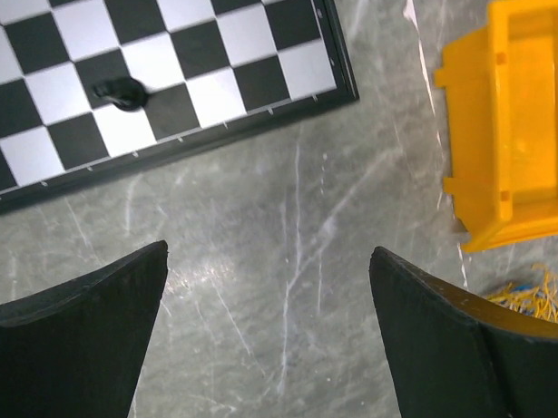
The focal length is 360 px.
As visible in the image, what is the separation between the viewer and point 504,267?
0.331 m

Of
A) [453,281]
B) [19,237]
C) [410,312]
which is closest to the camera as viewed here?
[410,312]

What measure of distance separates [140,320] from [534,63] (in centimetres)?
35.9

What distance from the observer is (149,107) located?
262 millimetres

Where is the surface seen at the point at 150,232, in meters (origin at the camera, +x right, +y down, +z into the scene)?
(-0.108, 0.020, 0.298)

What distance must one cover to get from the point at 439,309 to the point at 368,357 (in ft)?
0.929

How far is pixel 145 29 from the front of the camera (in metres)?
0.253

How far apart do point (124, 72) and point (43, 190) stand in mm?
109

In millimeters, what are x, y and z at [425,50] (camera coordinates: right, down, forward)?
(122, -132, 292)

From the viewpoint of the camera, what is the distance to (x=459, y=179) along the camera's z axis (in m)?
0.292

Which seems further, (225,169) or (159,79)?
(225,169)

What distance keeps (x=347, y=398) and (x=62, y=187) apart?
31.4 centimetres

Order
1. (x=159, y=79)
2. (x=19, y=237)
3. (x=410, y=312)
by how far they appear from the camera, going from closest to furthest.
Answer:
(x=410, y=312) < (x=159, y=79) < (x=19, y=237)

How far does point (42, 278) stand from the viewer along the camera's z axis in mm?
297

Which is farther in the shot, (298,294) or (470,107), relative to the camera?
(298,294)

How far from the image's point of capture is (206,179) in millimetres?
295

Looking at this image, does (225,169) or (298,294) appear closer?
(225,169)

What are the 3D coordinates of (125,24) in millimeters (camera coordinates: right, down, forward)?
(-109, -131, 251)

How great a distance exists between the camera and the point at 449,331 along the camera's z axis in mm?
77

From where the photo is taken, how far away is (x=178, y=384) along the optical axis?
1.062ft

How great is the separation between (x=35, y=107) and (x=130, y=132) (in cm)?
6.8

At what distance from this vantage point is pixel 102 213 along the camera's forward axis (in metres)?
0.292

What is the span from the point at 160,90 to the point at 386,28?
187 millimetres
